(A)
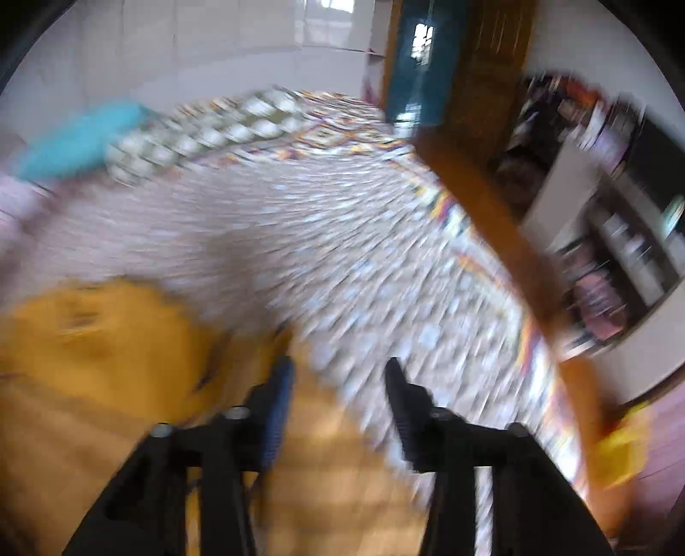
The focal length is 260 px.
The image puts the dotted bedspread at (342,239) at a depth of 28.5 centimeters.
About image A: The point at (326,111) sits 57.8 centimeters from the camera.
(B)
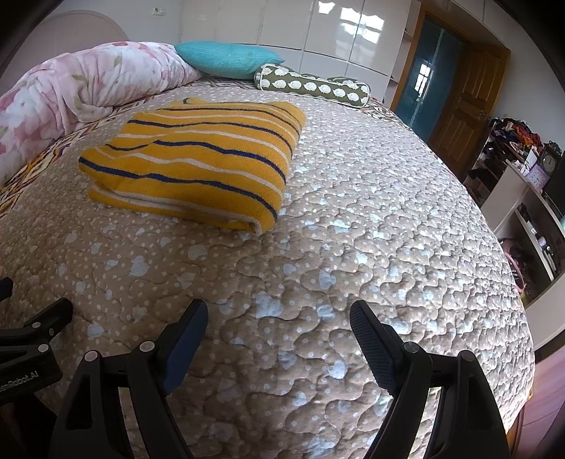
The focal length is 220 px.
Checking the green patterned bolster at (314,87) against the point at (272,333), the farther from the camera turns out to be the green patterned bolster at (314,87).
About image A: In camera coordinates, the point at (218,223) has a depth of 29.1 centimeters.
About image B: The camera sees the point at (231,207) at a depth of 14.8 centimeters.
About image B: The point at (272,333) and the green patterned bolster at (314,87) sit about 76.4 centimeters from each other.
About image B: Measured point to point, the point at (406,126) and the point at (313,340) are 89.6 centimeters apart.
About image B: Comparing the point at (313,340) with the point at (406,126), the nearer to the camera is the point at (313,340).
